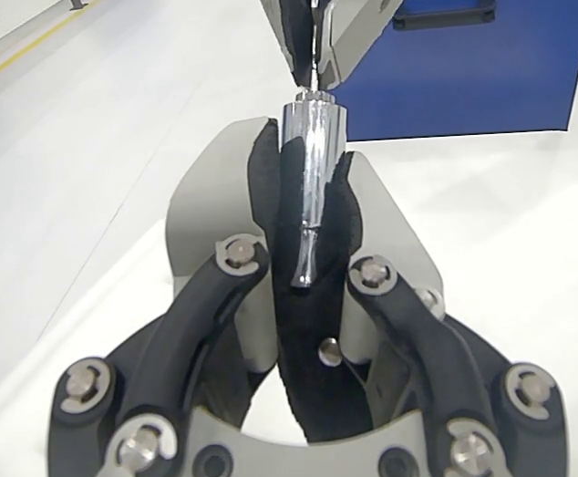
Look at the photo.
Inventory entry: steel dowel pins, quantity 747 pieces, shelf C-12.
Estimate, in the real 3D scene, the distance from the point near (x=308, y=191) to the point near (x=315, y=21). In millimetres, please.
About 49 millimetres.
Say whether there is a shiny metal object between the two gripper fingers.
Yes, a shiny silver metal piece is between the fingers.
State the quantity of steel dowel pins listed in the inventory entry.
The entry lists 747 pieces.
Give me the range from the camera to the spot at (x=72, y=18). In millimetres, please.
About 3659 millimetres.
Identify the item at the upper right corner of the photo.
It is a blue box-like object with a dark handle or latch on it.
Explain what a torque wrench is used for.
A torque wrench is used to tighten a fastener to a specific torque.
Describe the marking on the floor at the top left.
A yellow stripe
